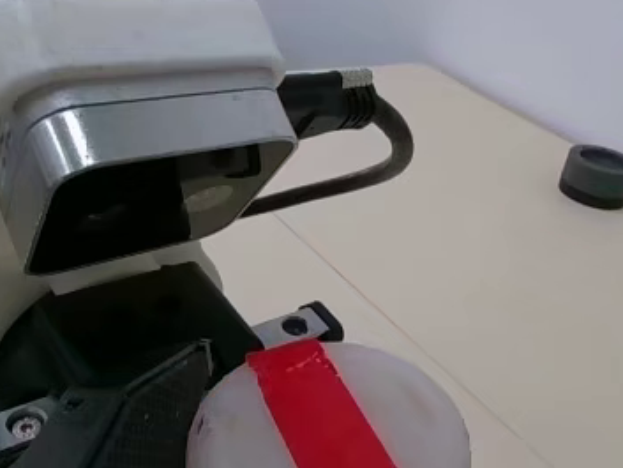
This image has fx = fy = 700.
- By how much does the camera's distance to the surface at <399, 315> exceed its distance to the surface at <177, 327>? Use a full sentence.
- Along the viewing axis, the surface at <399, 315> lies beyond the surface at <177, 327> by 27.6 cm.
